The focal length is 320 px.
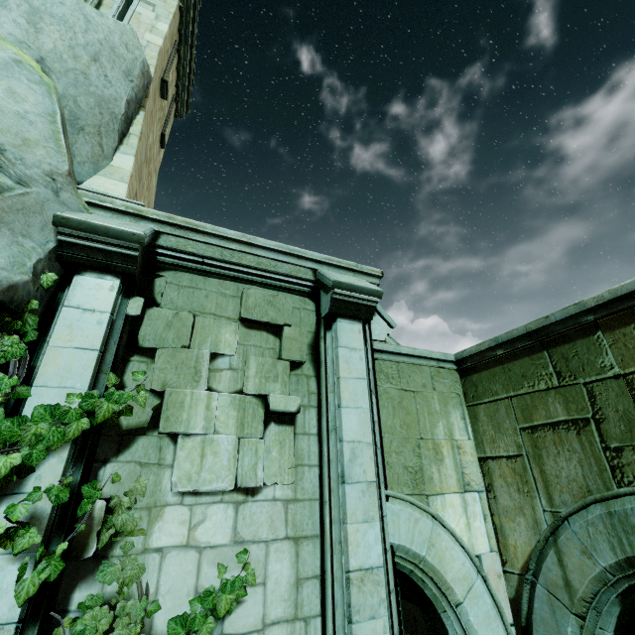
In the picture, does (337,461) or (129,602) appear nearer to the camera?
(129,602)

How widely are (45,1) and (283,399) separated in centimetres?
711

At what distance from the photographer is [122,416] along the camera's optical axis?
3709 mm

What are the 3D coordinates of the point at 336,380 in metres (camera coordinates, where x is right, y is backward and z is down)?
(0.29, -4.71, 0.93)

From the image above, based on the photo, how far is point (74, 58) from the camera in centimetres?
500

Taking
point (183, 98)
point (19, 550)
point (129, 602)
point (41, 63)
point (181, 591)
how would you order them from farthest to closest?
point (183, 98) → point (41, 63) → point (181, 591) → point (129, 602) → point (19, 550)

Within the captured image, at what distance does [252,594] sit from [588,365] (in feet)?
17.4

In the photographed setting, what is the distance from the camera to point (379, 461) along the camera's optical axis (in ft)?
15.8

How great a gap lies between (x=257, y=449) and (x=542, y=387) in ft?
14.9

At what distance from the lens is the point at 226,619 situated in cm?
336

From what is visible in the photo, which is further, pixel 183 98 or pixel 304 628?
pixel 183 98

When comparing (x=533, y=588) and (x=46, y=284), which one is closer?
(x=46, y=284)

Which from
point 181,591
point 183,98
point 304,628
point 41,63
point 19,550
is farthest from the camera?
point 183,98

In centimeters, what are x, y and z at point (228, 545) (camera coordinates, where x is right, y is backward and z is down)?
(-101, -362, 260)

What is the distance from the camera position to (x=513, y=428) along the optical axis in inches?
213

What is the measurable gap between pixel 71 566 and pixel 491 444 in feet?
20.1

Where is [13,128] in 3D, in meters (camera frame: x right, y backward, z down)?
(-3.38, -3.53, -2.10)

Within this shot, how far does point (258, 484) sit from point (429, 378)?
12.7 feet

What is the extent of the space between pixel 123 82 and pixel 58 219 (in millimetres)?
3788

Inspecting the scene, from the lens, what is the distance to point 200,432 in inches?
153

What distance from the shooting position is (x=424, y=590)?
4.65 m

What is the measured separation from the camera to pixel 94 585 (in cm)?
306

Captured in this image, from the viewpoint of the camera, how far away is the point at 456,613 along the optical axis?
14.9 feet
